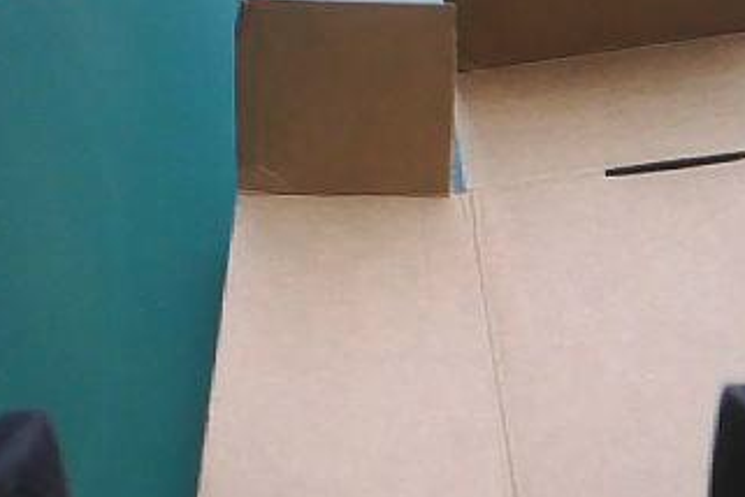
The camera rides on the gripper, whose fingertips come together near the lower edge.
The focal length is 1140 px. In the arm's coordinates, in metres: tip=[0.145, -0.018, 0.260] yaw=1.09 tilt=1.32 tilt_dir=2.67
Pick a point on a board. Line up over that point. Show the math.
Board: at (567, 375)
Spot straight below the gripper: below the image
Offset right in the image ≈ 0.056 m
Offset up in the image ≈ 0.200 m
Image right, in the arm's axes = (cos(yaw), sin(yaw)) = (cos(1.09), sin(1.09)) = (0.462, 0.887)
Image up, in the arm's axes = (-sin(yaw), cos(yaw)) = (-0.887, 0.462)
Move = offset right × image right + offset up × image up = 0.056 × (0.462, 0.887) + 0.200 × (-0.887, 0.462) = (-0.152, 0.142) m
New position = tip + move = (0.145, -0.018) + (-0.152, 0.142) = (-0.007, 0.124) m
Distance to move = √((-0.152)² + 0.142²) = 0.208 m
Lined up before moving (within 0.02 m)? 0.208 ≥ 0.02, so no
